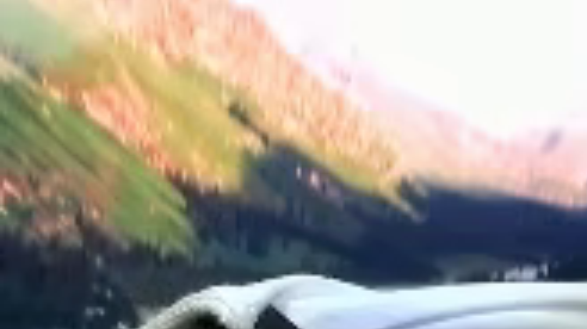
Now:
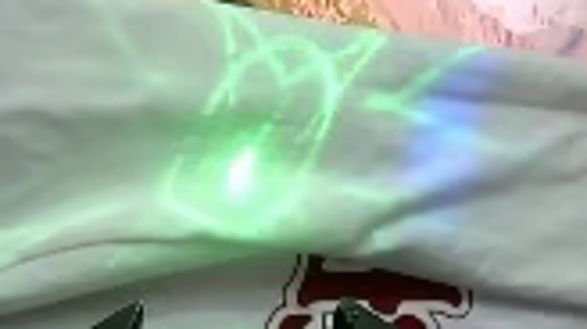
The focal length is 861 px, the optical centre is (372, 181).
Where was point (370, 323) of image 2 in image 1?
on the gripper
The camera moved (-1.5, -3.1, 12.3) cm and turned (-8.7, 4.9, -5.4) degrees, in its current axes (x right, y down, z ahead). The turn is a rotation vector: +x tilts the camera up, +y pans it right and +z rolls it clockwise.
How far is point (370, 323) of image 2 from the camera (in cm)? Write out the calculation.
Same point in image 1: it moves with the camera, so can't triangulate
Depth ≈ 15.4 cm
